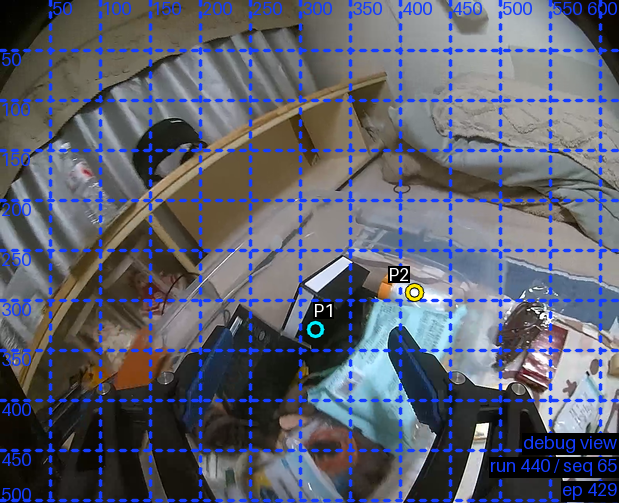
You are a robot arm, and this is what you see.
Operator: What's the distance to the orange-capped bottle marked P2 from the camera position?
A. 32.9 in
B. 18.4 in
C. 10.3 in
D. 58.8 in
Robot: C. 10.3 in
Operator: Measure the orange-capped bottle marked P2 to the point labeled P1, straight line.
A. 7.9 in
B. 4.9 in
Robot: B. 4.9 in
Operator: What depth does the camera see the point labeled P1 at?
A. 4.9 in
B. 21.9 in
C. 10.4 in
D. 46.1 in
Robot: C. 10.4 in
